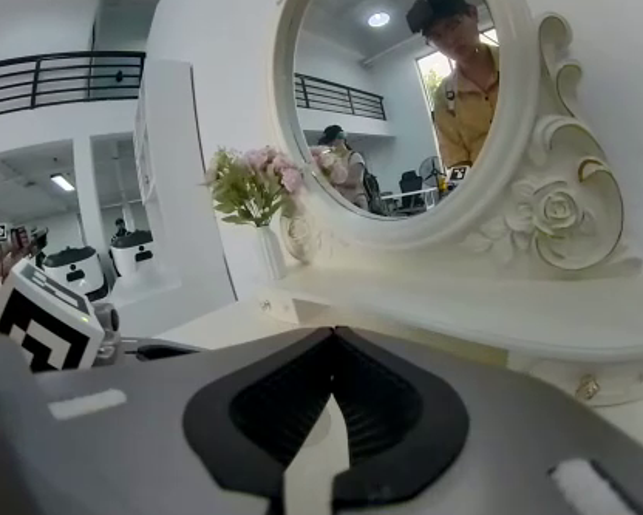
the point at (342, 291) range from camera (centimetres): 40.1
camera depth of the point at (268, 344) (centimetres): 9.8
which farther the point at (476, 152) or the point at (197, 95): point at (197, 95)
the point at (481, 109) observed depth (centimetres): 22.5
